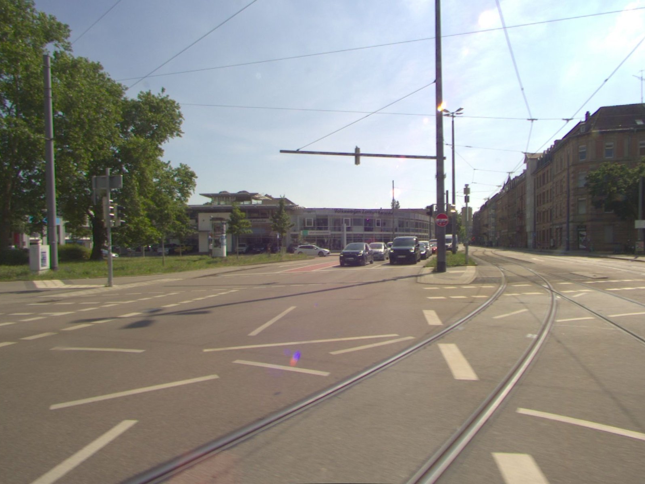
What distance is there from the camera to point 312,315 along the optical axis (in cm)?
819

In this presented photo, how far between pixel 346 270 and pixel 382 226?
51698 mm

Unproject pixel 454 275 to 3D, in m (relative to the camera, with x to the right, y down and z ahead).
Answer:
(5.95, 1.43, 17.42)

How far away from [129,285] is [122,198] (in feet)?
73.0

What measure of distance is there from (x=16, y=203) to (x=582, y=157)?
6733 cm

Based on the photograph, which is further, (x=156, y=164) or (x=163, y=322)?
(x=156, y=164)

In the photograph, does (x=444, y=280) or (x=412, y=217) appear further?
(x=412, y=217)

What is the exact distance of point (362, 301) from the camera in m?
9.91

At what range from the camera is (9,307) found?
1055 centimetres

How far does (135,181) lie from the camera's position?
3520cm

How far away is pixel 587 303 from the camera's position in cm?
951

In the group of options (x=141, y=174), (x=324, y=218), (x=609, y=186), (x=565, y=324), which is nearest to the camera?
(x=565, y=324)

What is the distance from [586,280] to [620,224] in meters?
46.0

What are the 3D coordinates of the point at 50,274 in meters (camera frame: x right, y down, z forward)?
(-11.87, 1.36, 17.97)

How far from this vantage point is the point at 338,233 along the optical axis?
68839 millimetres

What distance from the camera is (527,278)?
16209mm

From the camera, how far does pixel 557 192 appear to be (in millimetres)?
61951

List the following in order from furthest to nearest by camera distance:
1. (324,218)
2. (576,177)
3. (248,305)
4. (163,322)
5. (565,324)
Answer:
1. (324,218)
2. (576,177)
3. (248,305)
4. (163,322)
5. (565,324)

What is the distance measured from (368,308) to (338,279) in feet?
24.7

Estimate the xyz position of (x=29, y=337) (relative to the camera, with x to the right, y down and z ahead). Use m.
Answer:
(-4.76, 1.50, 6.68)

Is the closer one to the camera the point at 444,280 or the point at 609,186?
the point at 444,280

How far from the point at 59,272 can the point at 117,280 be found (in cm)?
295

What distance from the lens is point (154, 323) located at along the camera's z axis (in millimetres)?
7644
